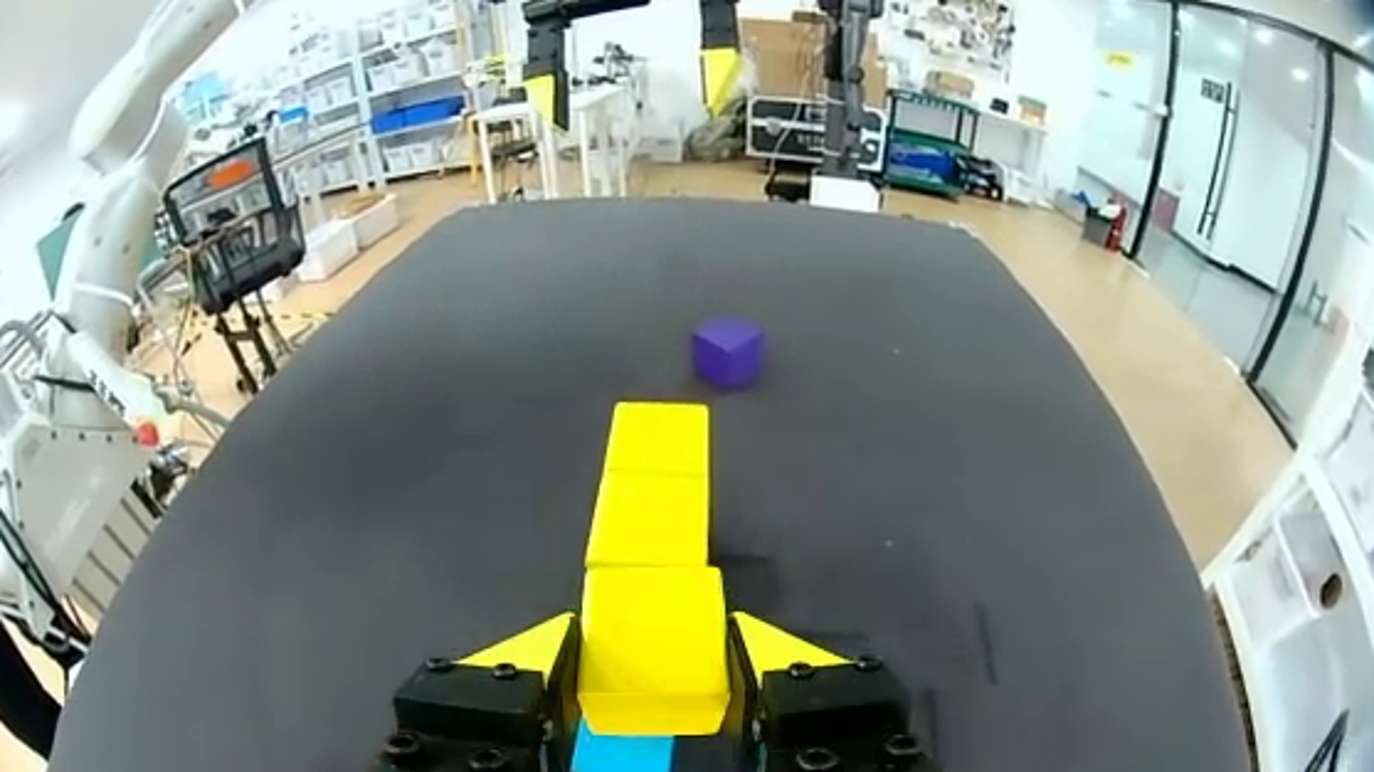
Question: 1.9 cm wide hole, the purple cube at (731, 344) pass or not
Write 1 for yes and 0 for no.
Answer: 0

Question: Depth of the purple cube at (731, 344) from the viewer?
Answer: 30 cm

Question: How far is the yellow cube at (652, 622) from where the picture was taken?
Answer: 10 cm

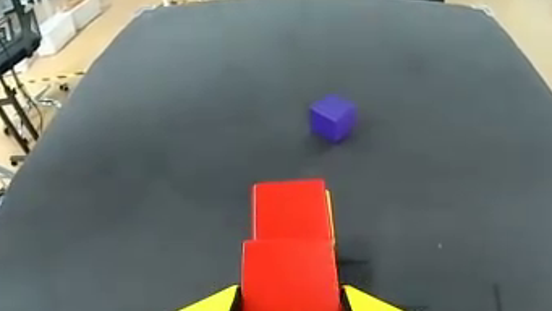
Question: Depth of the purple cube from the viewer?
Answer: 30 cm

